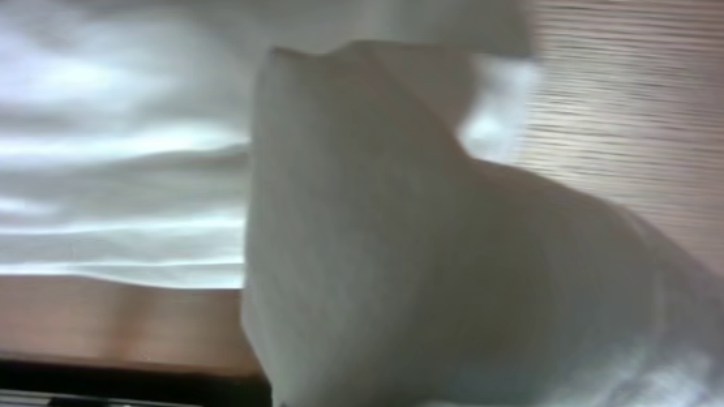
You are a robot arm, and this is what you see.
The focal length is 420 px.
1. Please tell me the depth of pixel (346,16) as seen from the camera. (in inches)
4.6
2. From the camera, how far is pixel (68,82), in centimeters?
13.7
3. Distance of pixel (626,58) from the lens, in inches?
4.9
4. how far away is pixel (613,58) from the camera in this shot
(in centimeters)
12.5
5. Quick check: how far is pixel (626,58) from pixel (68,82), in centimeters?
17.5
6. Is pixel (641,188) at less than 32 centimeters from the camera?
Yes
